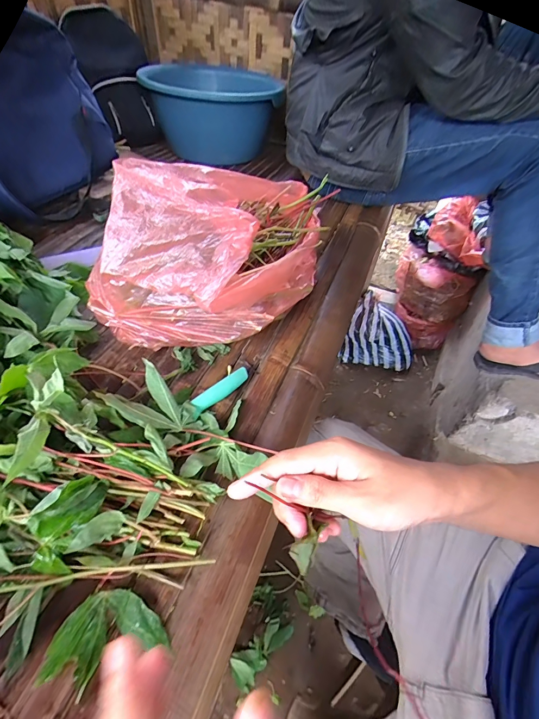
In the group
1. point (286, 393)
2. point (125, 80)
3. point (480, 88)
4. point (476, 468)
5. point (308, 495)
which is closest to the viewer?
point (308, 495)

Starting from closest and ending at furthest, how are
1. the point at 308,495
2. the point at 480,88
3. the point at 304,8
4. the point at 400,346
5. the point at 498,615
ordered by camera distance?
the point at 308,495 < the point at 498,615 < the point at 480,88 < the point at 304,8 < the point at 400,346

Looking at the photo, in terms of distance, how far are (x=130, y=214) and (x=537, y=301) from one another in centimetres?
86.6

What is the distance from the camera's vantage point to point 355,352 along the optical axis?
52.24 inches

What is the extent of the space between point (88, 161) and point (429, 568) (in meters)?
0.901

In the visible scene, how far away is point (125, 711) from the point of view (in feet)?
0.420

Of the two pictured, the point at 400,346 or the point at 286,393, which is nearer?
the point at 286,393

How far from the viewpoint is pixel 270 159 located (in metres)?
1.013

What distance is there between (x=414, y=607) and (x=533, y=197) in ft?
2.528

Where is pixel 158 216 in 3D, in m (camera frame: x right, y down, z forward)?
(-0.115, -0.149, 0.360)

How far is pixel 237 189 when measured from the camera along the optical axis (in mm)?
497

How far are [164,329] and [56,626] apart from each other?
0.308m

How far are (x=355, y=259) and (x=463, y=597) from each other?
584 millimetres

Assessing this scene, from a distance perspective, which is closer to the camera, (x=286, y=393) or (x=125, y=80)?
(x=286, y=393)

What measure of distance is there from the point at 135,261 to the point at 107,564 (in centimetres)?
29.0

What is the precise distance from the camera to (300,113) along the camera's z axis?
73.4 centimetres

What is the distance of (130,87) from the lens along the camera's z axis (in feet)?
2.972

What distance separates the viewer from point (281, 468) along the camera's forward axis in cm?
24.8

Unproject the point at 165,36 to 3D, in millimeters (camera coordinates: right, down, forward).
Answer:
(-308, -961, 1031)

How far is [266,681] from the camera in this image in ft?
2.371

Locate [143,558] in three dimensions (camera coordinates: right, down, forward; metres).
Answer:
(-0.115, 0.181, 0.315)

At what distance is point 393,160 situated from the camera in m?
0.705

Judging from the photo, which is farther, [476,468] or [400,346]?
[400,346]
